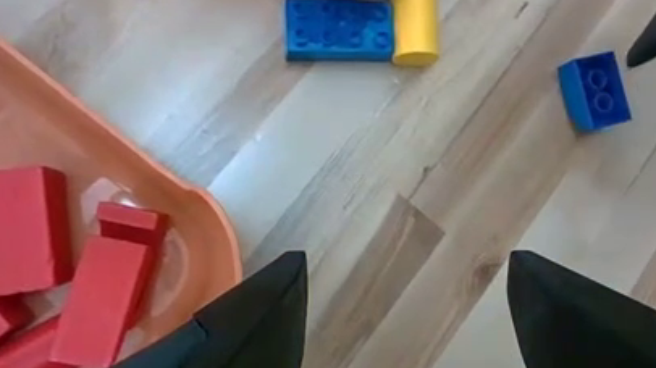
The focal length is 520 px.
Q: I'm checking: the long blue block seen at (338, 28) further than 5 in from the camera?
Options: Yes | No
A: Yes
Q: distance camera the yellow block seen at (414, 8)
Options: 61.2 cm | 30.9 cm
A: 30.9 cm
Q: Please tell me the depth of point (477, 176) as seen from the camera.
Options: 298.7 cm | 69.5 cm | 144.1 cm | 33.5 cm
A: 33.5 cm
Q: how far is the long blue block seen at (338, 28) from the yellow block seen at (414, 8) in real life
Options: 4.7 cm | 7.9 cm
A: 4.7 cm
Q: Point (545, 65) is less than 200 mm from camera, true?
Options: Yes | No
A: No
